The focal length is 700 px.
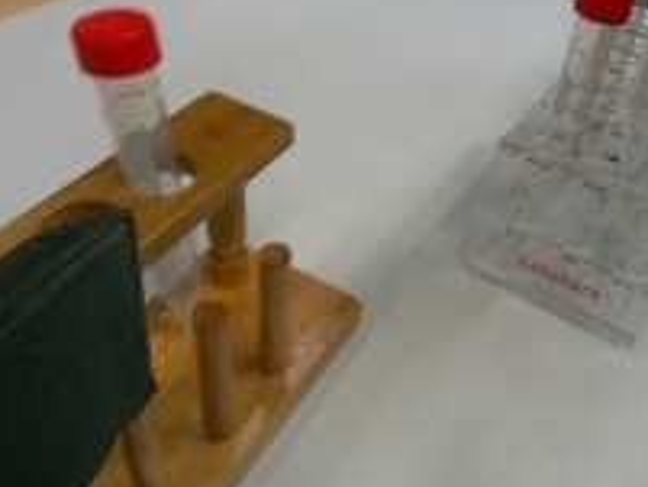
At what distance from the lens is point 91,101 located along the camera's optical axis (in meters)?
0.392

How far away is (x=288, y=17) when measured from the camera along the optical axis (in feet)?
1.563

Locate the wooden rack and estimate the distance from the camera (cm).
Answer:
(201,311), 19.4 cm

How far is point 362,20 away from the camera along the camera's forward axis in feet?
1.568

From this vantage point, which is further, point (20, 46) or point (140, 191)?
point (20, 46)

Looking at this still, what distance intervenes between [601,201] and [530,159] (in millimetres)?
31

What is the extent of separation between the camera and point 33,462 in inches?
2.74

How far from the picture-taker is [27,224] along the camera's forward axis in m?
0.197

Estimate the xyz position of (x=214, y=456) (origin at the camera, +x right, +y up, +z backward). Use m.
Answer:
(-0.033, -0.066, -0.228)

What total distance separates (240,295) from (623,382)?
155 millimetres

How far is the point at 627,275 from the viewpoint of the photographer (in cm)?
26.1

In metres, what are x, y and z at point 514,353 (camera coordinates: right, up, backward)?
(0.077, -0.044, -0.278)

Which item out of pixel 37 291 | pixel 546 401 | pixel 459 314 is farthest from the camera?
pixel 459 314

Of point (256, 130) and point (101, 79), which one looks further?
point (256, 130)

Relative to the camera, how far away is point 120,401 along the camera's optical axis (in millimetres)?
83

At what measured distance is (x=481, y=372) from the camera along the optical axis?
0.889 ft

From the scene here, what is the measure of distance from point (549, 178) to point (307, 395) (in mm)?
123

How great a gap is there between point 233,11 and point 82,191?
0.995 ft
